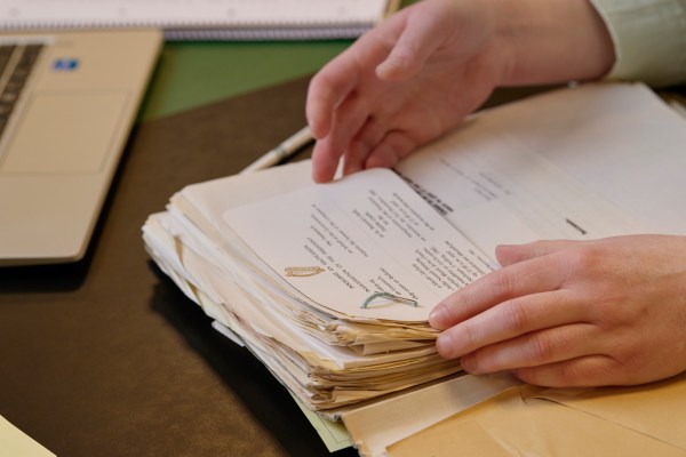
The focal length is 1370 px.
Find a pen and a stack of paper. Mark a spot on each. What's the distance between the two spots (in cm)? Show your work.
Pen: pixel (281, 151), depth ~ 97.1 cm
Stack of paper: pixel (319, 275), depth ~ 77.5 cm
Gap across the image ~ 8.7 cm
Depth gap = 97.1 - 77.5 = 19.6 cm
Distance = sqrt(gap across the image**2 + depth gap**2) = sqrt(8.7**2 + 19.6**2) = 21.4 cm
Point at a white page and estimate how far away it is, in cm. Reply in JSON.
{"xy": [361, 245], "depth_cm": 80.8}
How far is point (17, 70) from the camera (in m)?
1.071
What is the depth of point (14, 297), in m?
0.871
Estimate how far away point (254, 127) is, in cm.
102.4
